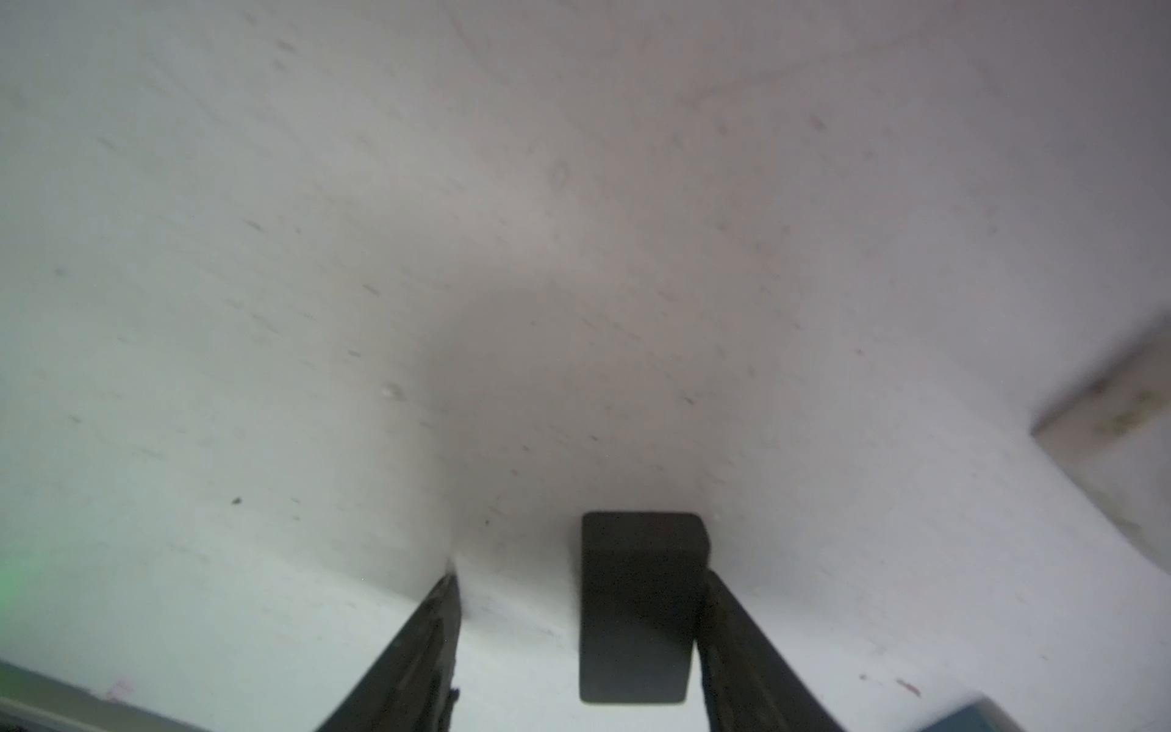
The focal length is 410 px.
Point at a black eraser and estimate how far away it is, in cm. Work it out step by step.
Location: (644, 550)
Edges: (581, 606), (700, 608)
Apparent size = √((700 − 581)² + (608 − 606)²) = 119 px
Physical size ≈ 2.4 cm
Depth = focal length × physical size / apparent size = 410 × 2.4 / 119 = 8.3 cm
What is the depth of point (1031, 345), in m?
0.073
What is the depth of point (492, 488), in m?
0.086
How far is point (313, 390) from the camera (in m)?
0.077
